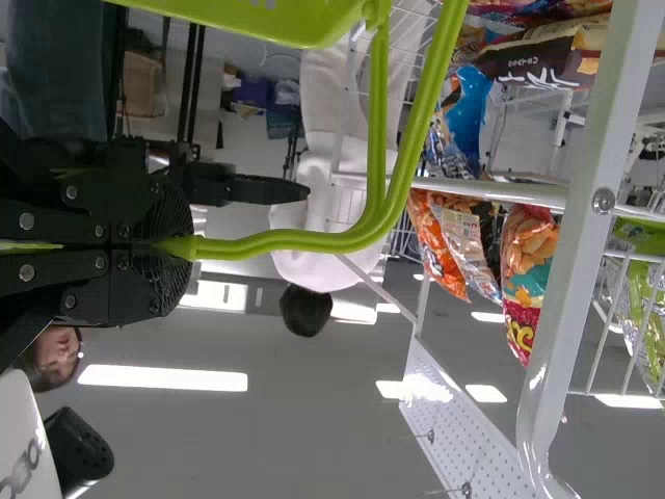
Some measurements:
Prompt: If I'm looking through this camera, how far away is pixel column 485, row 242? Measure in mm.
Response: 579

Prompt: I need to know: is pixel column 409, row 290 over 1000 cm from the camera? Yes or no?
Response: no

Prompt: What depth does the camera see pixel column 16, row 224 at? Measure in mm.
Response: 97

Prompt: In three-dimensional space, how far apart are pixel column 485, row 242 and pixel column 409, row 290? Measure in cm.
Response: 494

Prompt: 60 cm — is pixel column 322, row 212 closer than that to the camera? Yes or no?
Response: no

